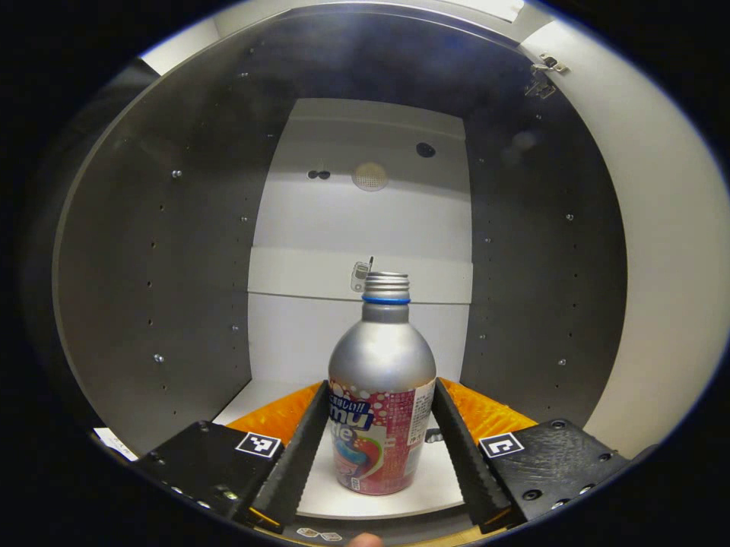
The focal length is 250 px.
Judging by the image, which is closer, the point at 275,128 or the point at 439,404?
the point at 439,404

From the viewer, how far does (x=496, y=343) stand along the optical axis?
266 millimetres

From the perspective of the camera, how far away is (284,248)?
33.1 cm

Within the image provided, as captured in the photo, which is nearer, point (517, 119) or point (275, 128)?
point (517, 119)

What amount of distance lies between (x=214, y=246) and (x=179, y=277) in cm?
7.1

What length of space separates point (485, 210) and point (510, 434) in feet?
1.091

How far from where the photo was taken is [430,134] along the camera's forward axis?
36.7cm

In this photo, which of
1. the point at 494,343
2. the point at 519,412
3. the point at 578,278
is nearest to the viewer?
the point at 578,278

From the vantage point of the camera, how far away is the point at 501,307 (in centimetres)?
26.6

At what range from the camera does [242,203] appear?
0.908 feet

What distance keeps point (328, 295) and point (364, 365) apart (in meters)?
0.231

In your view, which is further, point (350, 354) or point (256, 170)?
point (256, 170)

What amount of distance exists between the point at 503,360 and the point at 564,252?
0.536 feet

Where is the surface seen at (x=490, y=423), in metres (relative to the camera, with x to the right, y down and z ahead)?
(0.055, 0.078, 0.080)

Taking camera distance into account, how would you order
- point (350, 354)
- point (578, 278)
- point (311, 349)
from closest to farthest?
point (350, 354)
point (578, 278)
point (311, 349)

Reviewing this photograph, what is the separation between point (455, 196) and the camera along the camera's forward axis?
0.360 metres

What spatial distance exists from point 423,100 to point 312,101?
8.35 inches

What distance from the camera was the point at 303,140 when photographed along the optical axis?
345mm

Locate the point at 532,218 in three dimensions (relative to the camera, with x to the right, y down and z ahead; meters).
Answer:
(0.180, -0.069, 0.212)

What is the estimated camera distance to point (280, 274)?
327 millimetres

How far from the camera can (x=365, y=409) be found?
0.099 metres

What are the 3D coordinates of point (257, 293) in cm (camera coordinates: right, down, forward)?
(-15.4, 3.2, 32.3)

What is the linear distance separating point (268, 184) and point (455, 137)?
350mm
